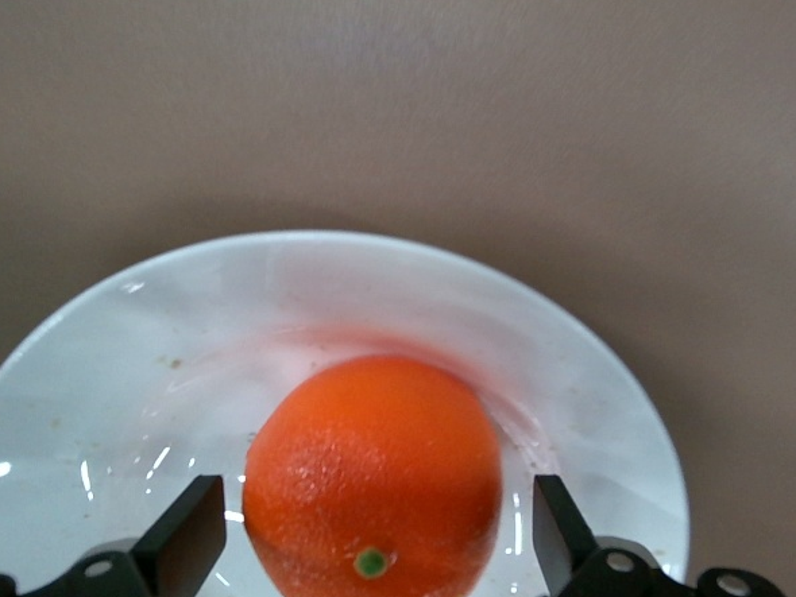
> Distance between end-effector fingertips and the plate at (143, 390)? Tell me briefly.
approx 81 millimeters
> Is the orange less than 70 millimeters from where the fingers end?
Yes.
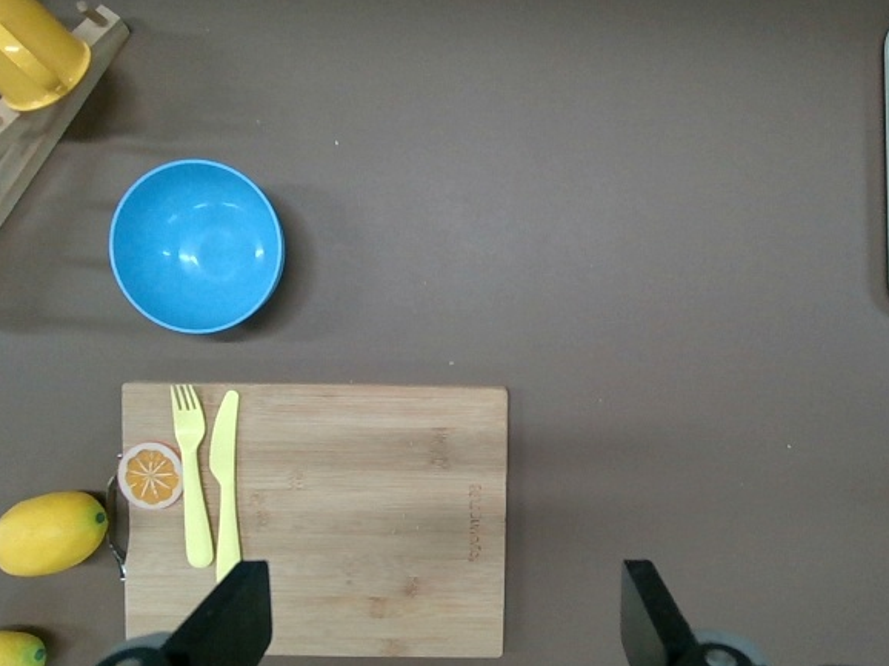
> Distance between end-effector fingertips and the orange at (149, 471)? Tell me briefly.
approx 436 millimeters
